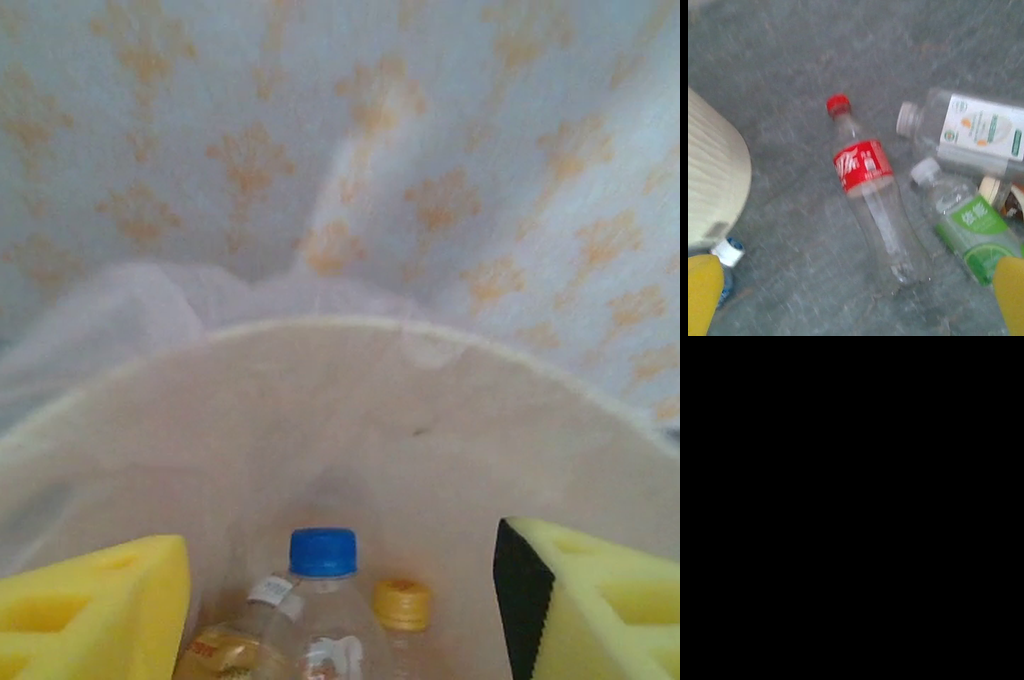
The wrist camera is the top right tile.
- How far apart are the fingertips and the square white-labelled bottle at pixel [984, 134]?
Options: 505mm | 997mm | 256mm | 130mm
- 256mm
